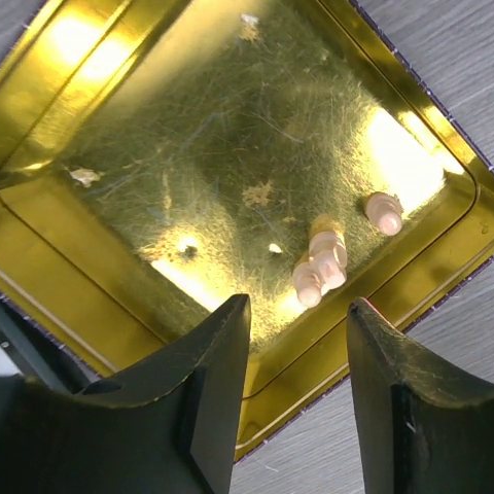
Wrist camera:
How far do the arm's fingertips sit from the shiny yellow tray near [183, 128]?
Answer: 0.10 meters.
